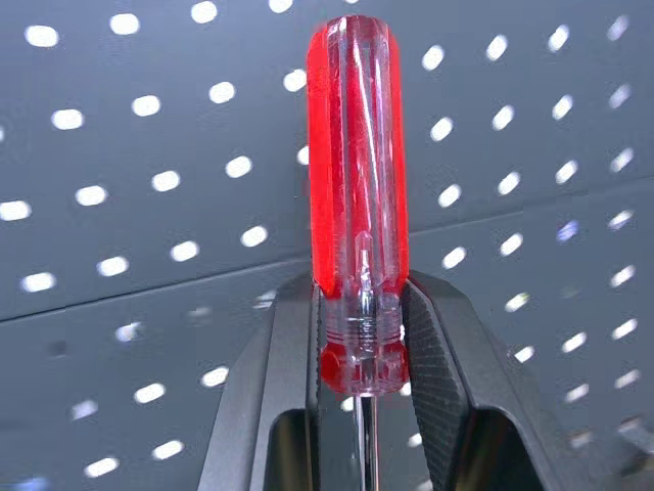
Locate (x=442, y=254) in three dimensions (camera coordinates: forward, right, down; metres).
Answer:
(0.140, 0.040, 0.003)

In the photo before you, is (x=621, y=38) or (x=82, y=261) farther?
(x=621, y=38)

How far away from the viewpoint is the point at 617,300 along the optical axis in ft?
0.51

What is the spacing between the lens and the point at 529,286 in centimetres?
14.8

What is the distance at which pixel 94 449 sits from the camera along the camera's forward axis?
12.7cm

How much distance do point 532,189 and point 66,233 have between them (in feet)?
0.51

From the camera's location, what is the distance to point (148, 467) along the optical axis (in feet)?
0.43

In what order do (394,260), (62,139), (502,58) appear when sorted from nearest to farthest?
(394,260) < (62,139) < (502,58)

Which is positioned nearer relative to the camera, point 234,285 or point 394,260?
point 394,260

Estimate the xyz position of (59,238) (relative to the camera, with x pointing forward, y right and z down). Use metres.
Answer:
(0.119, -0.080, -0.002)

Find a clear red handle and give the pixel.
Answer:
(358, 193)

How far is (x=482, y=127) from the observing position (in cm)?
13.8

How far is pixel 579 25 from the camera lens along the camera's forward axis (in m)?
0.14

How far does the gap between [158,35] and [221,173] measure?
44mm

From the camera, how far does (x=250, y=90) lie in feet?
0.41

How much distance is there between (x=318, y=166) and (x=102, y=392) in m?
0.10

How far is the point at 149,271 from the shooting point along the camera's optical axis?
0.410ft

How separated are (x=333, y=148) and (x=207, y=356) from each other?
0.08 metres
